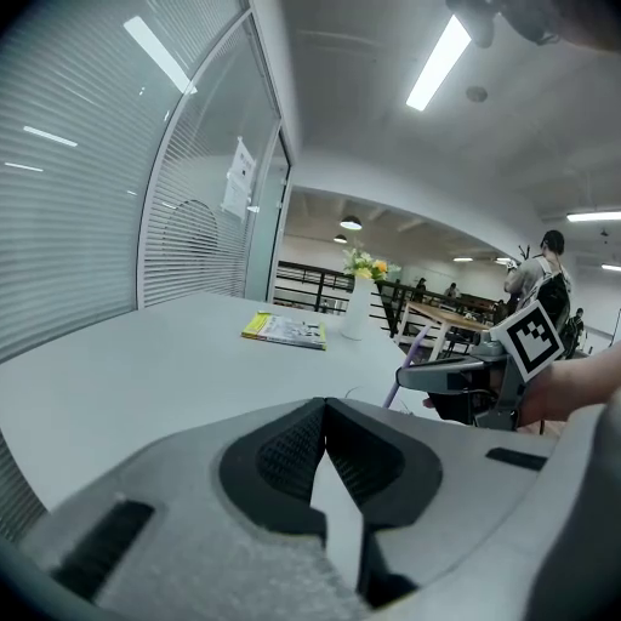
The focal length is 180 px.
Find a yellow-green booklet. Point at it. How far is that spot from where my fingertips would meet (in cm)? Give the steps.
Where the fingertips would meet: pixel (335, 391), depth ≈ 11.0 cm
Yellow-green booklet: pixel (267, 326), depth ≈ 59.8 cm
Forward = object depth - fingertip depth = 59.8 - 11.0 = 48.8 cm
Right of the fingertips ≈ -19.4 cm
Down from the fingertips ≈ 1.2 cm
Distance = √(forward² + right² + down²) = √(48.8² + (-19.4)² + 1.2²) = 52.5 cm
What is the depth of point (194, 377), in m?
0.301
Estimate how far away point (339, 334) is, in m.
0.712
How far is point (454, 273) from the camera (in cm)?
411.9
